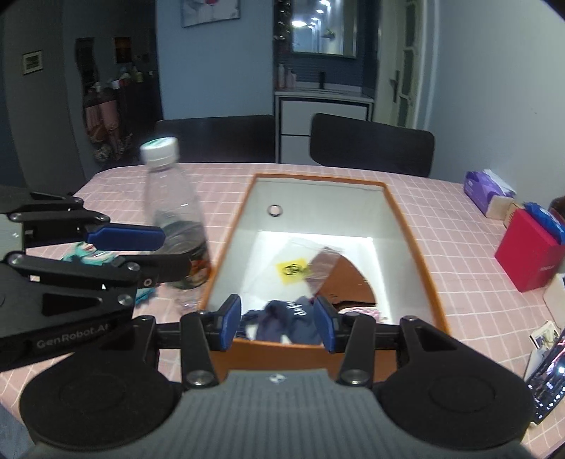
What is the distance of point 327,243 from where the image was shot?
0.459 m

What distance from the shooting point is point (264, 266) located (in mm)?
416

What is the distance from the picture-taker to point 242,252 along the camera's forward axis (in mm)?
362

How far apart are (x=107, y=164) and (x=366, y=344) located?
10.658 ft

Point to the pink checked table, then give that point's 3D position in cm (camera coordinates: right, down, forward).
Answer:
(459, 282), at (30.7, 7.7, 37.7)

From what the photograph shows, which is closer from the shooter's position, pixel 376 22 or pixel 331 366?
pixel 331 366

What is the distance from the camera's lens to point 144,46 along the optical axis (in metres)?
2.753

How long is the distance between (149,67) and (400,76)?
3489mm

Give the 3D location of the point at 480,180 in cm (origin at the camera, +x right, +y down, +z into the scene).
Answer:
(55.6, -16.2, 57.2)

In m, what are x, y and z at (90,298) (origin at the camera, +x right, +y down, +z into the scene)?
(-0.078, 0.024, 0.085)

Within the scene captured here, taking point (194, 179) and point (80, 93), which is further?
point (80, 93)

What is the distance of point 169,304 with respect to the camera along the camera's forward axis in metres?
0.345

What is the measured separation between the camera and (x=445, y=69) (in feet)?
2.576

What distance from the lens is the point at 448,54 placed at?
2.386ft

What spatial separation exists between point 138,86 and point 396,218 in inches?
136.77

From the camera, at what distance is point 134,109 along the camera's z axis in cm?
257.3

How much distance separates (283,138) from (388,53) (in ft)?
3.643
